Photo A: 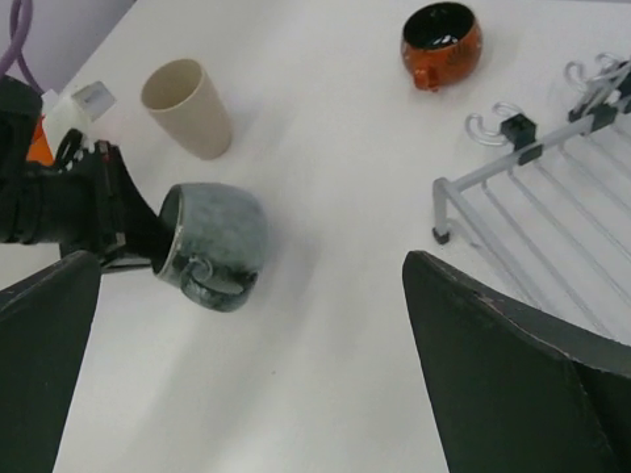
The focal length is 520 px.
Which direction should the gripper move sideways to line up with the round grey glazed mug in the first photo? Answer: Left.
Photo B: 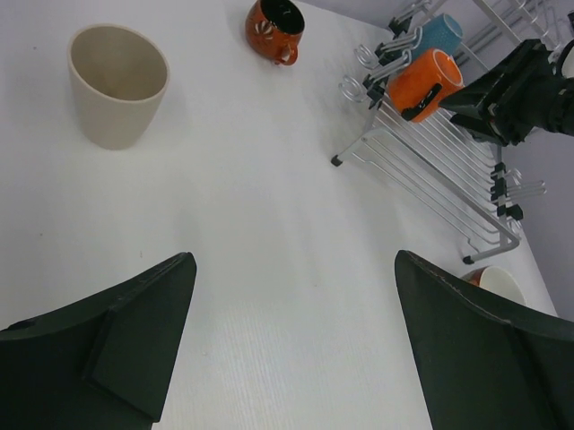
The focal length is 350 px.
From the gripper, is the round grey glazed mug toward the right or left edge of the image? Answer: Left.
